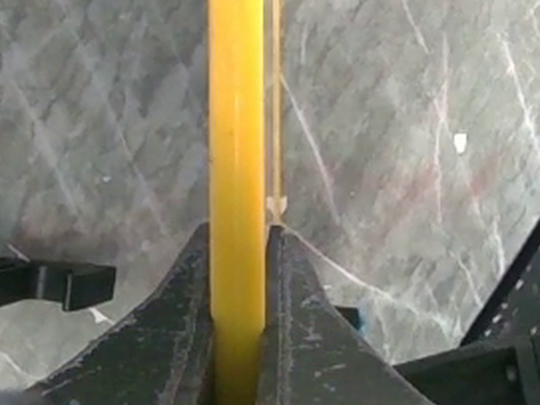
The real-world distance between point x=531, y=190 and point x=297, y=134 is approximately 6.0 inches.
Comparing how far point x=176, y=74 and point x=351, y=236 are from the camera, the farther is point x=351, y=236.
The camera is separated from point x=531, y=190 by 18.2 inches.
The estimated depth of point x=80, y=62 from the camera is 13.1 inches.
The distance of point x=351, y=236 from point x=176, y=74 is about 4.6 inches.
